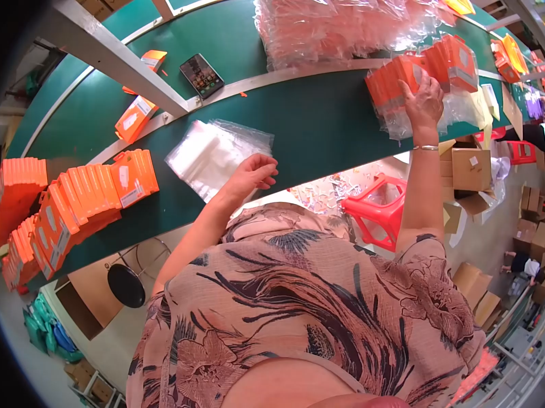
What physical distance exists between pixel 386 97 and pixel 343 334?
585 millimetres

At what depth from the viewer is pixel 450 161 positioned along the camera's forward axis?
114.4cm

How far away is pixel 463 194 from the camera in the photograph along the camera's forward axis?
1.439 metres

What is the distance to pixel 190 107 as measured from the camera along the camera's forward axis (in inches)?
20.46

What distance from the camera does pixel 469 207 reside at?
5.312ft

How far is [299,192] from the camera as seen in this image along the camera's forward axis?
1.447 metres

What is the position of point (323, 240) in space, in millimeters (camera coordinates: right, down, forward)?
(62, 44, 246)

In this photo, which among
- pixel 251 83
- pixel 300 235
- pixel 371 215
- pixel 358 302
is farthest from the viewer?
pixel 371 215

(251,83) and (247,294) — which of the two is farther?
(251,83)

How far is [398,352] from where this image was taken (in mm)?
121

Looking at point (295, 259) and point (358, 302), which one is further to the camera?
point (295, 259)

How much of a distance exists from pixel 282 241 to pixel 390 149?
816 mm

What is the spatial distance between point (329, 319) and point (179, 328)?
155 mm

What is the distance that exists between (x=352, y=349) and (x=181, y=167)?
55.1 centimetres

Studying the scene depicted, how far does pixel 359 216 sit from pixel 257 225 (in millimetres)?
1136

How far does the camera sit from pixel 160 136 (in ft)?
1.792

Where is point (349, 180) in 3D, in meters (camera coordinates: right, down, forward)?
(0.565, -0.181, 1.478)

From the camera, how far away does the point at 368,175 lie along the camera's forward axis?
1.487m

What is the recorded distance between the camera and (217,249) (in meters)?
0.259

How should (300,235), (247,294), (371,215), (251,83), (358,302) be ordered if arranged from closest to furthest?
(358,302), (247,294), (300,235), (251,83), (371,215)

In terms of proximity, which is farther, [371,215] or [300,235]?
[371,215]

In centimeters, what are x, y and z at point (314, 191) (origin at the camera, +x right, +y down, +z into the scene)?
(29.2, -9.2, 145.2)

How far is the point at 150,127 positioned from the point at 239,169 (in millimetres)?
383
